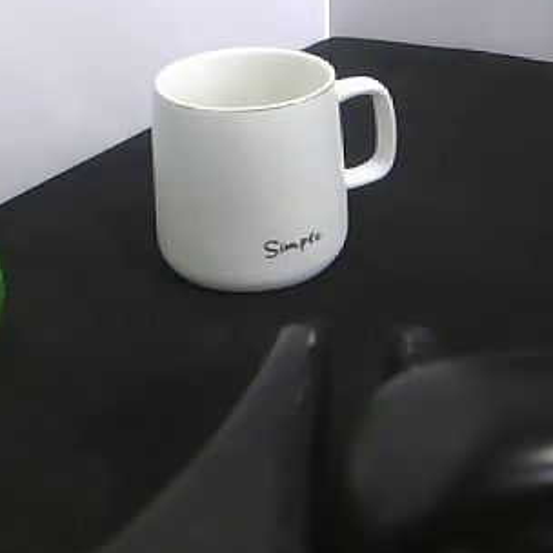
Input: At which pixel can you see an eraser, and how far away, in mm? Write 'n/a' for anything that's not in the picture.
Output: n/a
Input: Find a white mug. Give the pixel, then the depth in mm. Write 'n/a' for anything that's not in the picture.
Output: x=253, y=173, 385 millimeters
